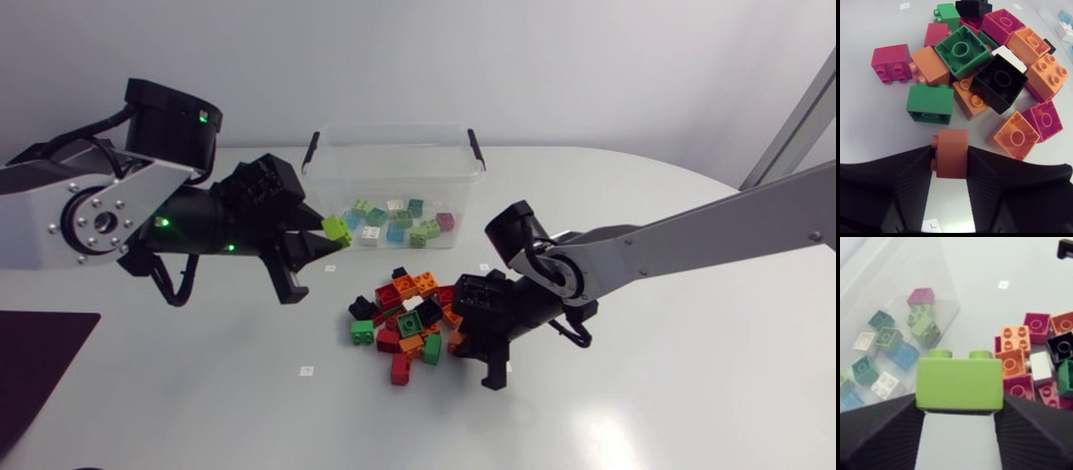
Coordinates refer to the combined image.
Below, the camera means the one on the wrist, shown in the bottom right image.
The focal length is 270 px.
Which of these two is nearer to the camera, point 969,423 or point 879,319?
point 879,319

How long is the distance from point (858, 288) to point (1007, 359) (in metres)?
0.164

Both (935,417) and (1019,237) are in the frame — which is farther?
(1019,237)

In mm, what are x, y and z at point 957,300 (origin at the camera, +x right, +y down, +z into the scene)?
(2, -77, 384)

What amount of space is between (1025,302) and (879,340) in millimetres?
205

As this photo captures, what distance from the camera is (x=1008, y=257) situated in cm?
42.1

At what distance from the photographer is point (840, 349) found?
0.221 metres

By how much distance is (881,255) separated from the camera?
222 mm

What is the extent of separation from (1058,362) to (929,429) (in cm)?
16.5

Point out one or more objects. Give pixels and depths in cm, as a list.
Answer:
- lime green brick (960, 381): 9.3 cm

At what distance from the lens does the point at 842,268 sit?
1.201ft

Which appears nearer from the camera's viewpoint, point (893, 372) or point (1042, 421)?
point (1042, 421)

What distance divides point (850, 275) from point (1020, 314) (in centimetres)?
26.2

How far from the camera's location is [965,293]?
41.0 cm

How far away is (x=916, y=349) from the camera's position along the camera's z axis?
1.087 feet

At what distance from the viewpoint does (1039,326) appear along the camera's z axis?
305 mm

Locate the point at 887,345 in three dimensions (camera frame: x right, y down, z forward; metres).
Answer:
(-0.073, -0.008, 0.281)

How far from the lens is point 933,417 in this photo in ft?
1.034
